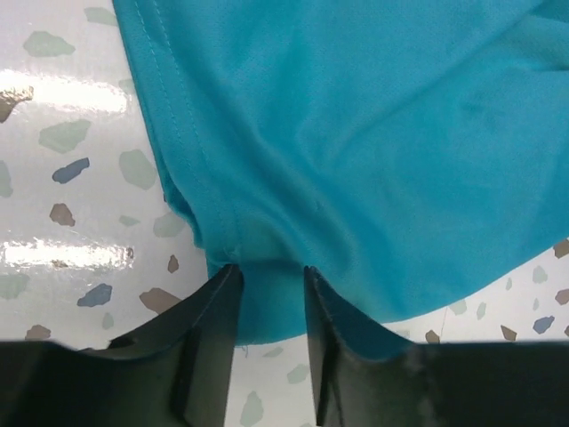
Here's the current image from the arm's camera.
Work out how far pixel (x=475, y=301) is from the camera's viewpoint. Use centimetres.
22.0
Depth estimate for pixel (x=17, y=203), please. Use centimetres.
14.4
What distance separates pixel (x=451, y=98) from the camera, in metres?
0.186
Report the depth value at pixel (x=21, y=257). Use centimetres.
14.7
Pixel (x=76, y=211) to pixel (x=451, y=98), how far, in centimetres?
19.4
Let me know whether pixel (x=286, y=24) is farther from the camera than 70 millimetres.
Yes.
